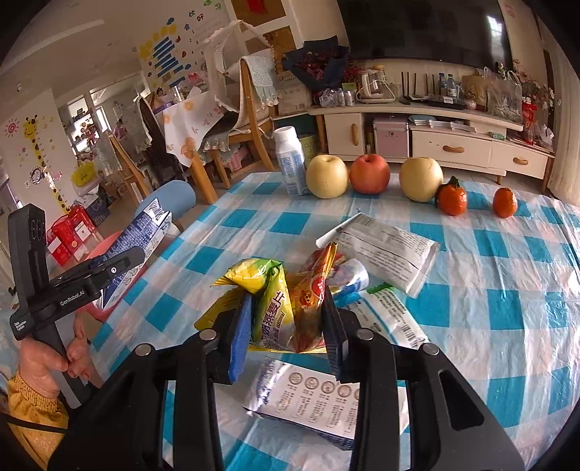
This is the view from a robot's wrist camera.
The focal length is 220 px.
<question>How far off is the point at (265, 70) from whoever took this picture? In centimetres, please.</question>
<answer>around 115.1 cm</answer>
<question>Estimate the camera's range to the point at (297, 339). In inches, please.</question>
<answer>around 3.9 in</answer>
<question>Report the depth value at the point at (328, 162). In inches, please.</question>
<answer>around 14.6 in</answer>
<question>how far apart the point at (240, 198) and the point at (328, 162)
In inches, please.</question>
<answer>around 8.7 in</answer>
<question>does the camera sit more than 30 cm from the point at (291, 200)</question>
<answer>yep</answer>
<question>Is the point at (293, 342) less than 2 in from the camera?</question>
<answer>nope</answer>
